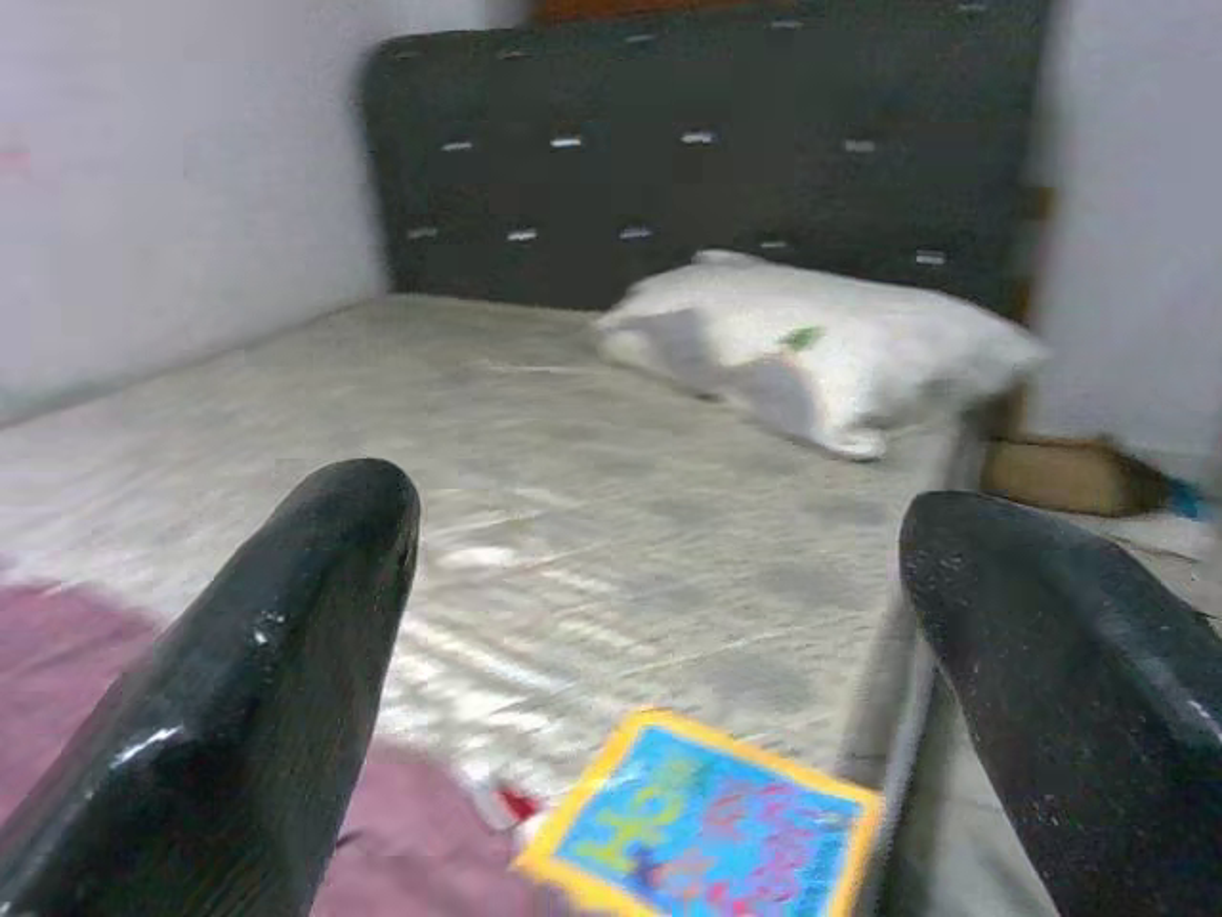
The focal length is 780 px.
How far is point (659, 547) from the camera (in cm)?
79.6
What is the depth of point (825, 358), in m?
0.99
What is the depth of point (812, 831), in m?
0.48
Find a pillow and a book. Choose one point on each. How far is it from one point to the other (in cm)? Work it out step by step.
Pillow: pixel (837, 362), depth: about 98.1 cm
Book: pixel (684, 820), depth: about 49.1 cm
Difference across the image: about 42.6 cm
Depth difference = 98.1 - 49.1 = 49.0 cm
Distance = sqrt(difference across the image^2 + depth difference^2) = sqrt(42.6^2 + 49.0^2) = 64.9 cm
